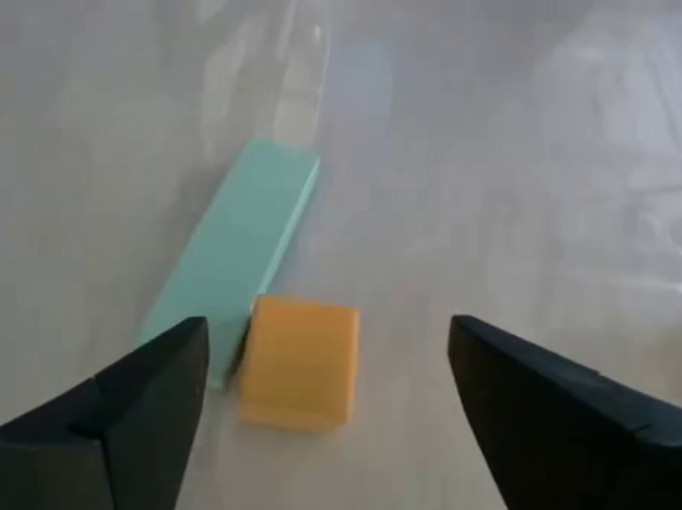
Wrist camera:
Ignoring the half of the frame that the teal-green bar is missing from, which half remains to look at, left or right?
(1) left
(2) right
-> (1)
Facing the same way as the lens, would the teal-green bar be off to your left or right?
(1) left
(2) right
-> (1)
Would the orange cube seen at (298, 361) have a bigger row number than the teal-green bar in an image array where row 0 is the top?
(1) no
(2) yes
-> (2)
